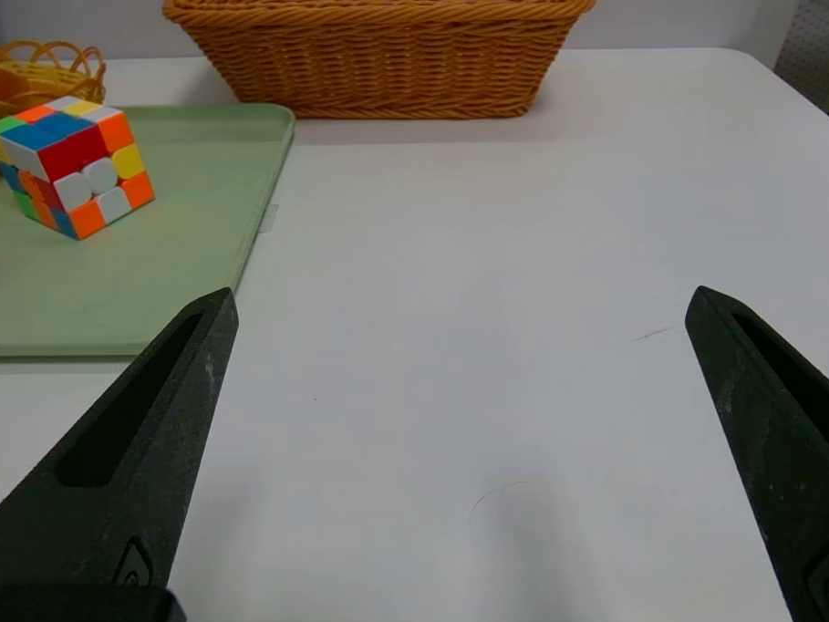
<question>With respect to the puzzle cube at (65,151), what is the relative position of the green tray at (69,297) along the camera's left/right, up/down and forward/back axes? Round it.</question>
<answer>1 centimetre right, then 8 centimetres down, then 1 centimetre back</answer>
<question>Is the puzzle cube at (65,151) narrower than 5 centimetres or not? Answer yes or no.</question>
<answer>no</answer>
